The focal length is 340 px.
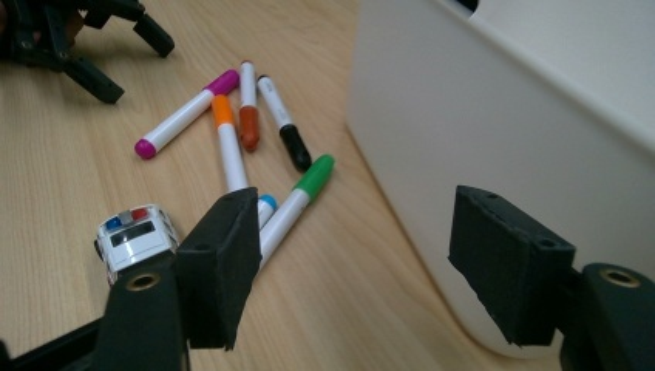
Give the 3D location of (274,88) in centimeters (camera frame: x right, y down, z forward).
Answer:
(-5.1, -9.4, 32.5)

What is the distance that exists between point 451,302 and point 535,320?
13.8 centimetres

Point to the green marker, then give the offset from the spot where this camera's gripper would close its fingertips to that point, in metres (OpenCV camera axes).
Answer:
(298, 201), offset (-0.028, 0.005, 0.123)

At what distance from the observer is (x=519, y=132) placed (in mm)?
126

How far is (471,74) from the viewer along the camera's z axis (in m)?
0.14

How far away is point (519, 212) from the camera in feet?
0.27

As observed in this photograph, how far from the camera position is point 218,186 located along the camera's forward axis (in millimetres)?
254

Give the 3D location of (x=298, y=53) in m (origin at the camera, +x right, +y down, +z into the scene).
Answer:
(-0.034, -0.160, 0.406)

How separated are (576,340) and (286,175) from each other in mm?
224

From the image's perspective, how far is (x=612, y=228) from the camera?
104 mm

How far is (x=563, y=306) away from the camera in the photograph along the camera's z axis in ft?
0.23

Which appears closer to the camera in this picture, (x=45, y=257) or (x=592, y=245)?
(x=592, y=245)

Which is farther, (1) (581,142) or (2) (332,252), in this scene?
(2) (332,252)

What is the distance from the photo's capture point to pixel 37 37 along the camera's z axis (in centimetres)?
26.2

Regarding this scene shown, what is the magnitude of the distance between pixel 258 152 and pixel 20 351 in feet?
0.61

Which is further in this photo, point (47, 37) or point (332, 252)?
point (47, 37)

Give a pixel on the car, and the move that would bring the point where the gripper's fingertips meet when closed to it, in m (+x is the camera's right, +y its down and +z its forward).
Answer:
(135,235), offset (-0.110, 0.020, 0.064)

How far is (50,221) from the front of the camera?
0.714 ft

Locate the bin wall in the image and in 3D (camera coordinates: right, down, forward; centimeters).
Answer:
(501,132), at (7.0, -2.2, 13.5)

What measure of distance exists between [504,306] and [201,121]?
286 millimetres
